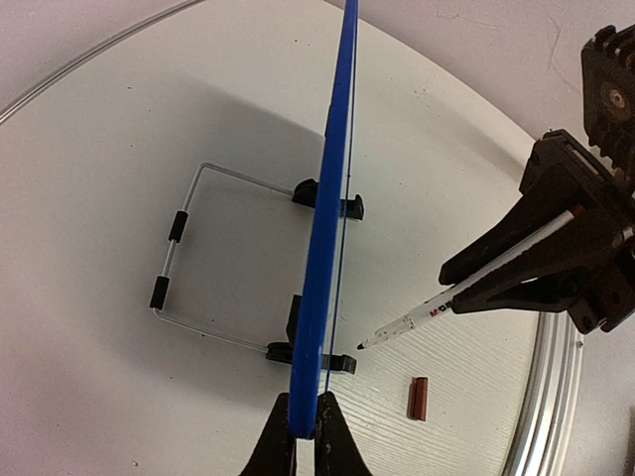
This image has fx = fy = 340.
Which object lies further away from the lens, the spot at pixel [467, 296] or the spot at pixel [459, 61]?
spot at pixel [459, 61]
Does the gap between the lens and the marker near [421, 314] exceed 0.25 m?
no
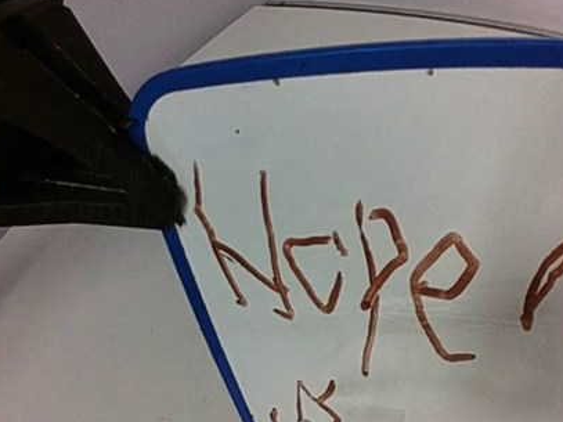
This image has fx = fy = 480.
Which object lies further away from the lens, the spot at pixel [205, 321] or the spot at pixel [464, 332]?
spot at pixel [205, 321]
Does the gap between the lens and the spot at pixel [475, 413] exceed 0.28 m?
no
